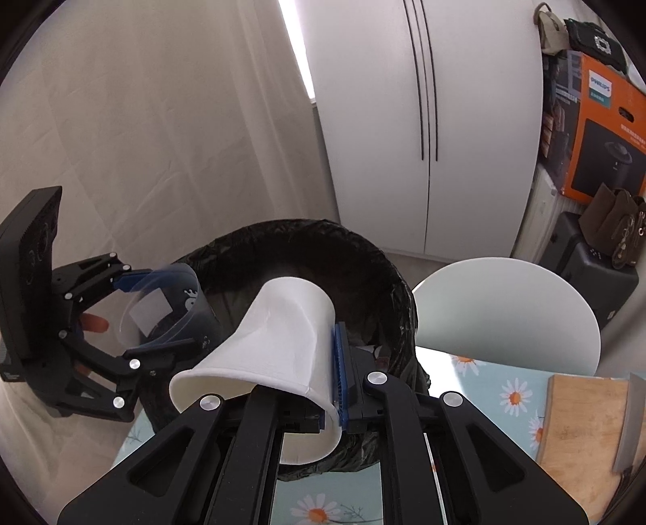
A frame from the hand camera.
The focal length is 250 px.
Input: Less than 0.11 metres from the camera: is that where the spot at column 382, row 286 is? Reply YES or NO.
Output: NO.
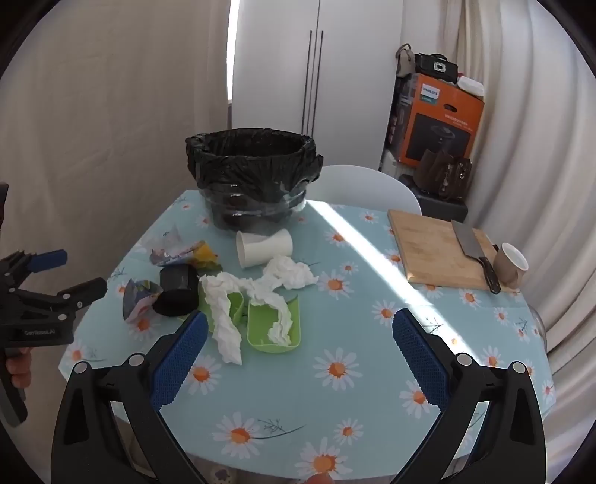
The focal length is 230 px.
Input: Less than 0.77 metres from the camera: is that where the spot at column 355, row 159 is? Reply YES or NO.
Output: NO.
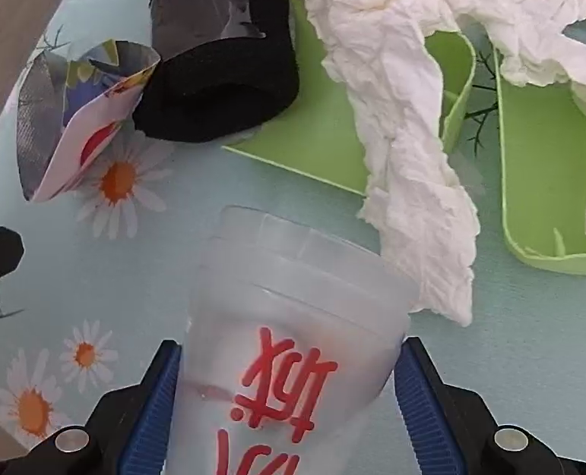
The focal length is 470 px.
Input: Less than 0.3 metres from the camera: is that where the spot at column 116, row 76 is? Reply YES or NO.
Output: YES.
